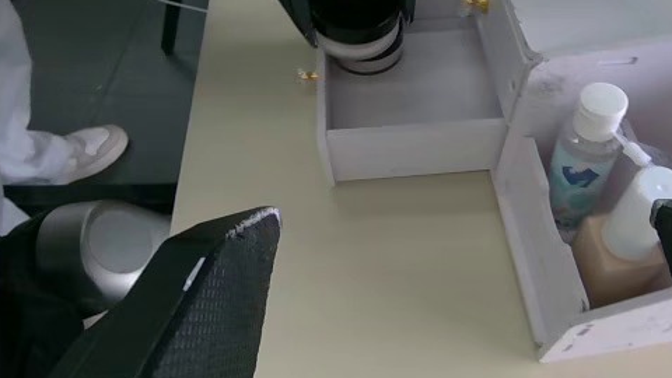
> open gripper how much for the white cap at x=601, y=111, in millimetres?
21 millimetres
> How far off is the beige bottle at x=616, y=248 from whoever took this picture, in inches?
10.1 inches
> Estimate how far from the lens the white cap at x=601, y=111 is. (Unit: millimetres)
258 millimetres
